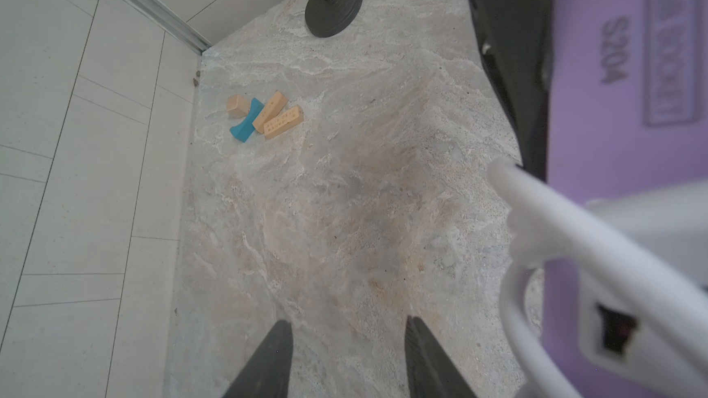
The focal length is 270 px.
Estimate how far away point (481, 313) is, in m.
0.282
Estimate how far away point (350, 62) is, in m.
0.454
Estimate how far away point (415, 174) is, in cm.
35.4
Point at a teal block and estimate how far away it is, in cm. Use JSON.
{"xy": [243, 130], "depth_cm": 49.9}
